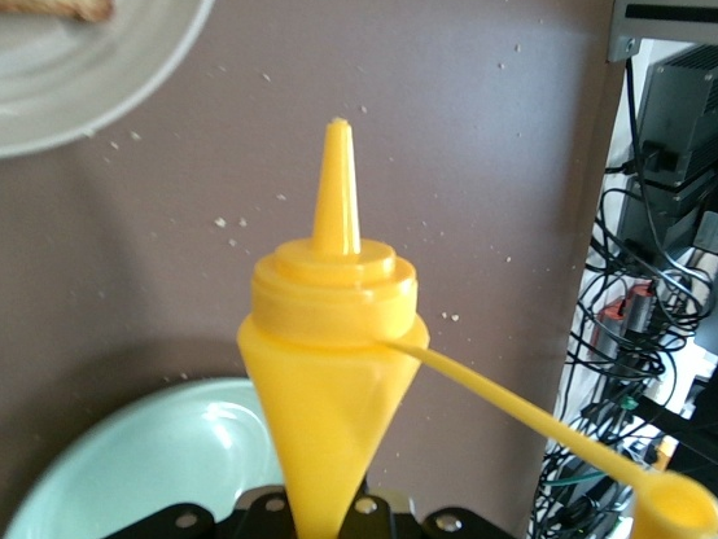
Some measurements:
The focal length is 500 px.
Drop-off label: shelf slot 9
How far off is the beige plate seen at x=108, y=78 from whoever took this picture, in cm? Leave out the unit. -> 20.1
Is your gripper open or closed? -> Closed around the yellow bottle
From the camera, how far is the yellow squeeze bottle seen at x=333, y=347, in cm? Leave out the unit. -> 10.5
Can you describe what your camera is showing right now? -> A yellow squeeze bottle with a pointed nozzle is in front of me over a brown, crumb-strewn table with a pale plate and a mint-green dish, and there are tangled black cables off to the right.
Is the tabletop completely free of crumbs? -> No, there are small pale crumbs scattered across it.
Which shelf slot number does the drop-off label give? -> Slot 9
